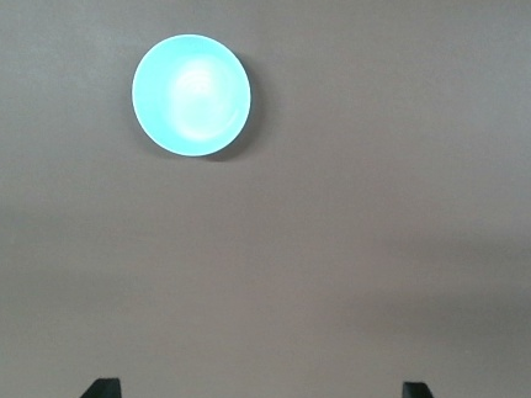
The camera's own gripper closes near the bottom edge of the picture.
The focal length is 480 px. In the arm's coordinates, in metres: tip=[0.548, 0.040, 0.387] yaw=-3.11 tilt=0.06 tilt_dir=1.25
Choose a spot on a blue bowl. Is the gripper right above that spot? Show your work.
Blue bowl: at (191, 88)
Going straight down, the gripper lands at: (291, 213)
Error right in the picture ≈ -0.105 m
Error up in the picture ≈ 0.138 m
Picture right, in the arm's axes = (cos(yaw), sin(yaw)) = (cos(-3.11), sin(-3.11)) = (-1.000, -0.032)
Picture up, in the arm's axes = (-sin(yaw), cos(yaw)) = (0.032, -1.000)
Move = error right * picture right + error up * picture up = -0.105 * (-1.000, -0.032) + 0.138 * (0.032, -1.000) = (0.109, -0.135) m
Target = tip + move = (0.548, 0.040) + (0.109, -0.135) = (0.657, -0.095) m
Length of the move = sqrt(0.109^2 + (-0.135)^2) = 0.174 m
Lined up (within 0.02 m)? 0.174 >= 0.02, so no
